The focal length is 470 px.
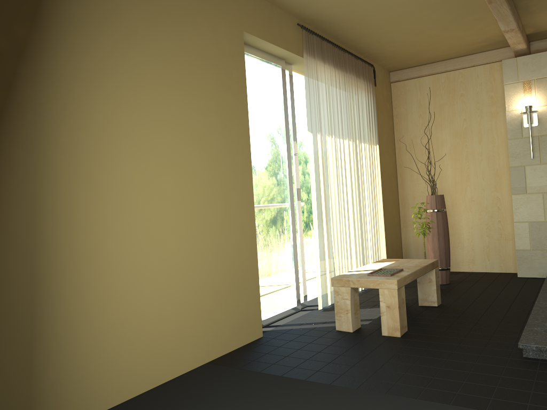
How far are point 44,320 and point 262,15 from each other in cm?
279

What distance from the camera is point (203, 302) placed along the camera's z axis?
3039mm

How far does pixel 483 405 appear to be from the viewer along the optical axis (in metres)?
2.17

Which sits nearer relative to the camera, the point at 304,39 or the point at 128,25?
the point at 128,25

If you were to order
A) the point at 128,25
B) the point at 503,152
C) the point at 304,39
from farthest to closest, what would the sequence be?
1. the point at 503,152
2. the point at 304,39
3. the point at 128,25

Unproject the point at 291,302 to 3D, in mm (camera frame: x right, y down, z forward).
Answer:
(160, 938, 4243)

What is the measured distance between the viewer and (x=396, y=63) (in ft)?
19.5

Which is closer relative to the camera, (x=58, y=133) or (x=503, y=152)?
(x=58, y=133)

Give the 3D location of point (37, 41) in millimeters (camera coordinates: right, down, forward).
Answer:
(-1101, -728, 2212)

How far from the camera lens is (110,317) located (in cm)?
245

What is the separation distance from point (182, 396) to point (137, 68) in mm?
1827

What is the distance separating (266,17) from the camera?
153 inches

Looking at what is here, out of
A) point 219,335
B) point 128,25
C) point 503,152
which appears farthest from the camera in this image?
point 503,152

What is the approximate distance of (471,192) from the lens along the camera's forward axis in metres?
5.81

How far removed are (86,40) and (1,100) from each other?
0.58 metres

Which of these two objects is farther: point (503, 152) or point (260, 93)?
point (503, 152)

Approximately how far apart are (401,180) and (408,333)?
323cm

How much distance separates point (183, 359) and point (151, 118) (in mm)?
1454

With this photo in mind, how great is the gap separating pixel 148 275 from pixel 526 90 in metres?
4.44

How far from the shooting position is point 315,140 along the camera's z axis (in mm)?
4385

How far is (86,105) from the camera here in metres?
2.41

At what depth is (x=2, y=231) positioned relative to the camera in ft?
6.65

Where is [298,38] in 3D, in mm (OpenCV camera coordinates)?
(231, -1448, 4308)
